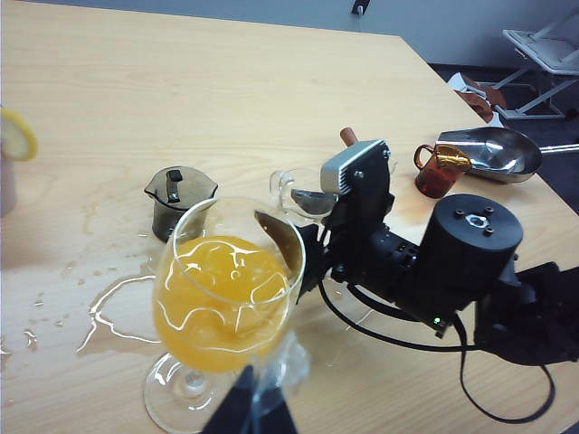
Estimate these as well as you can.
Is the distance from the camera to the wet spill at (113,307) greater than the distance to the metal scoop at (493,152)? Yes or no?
No.
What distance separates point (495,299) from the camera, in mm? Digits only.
304
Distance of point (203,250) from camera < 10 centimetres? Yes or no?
No.
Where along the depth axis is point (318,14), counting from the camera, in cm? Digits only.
214.3
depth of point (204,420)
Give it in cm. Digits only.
32.5
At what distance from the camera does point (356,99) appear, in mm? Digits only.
733
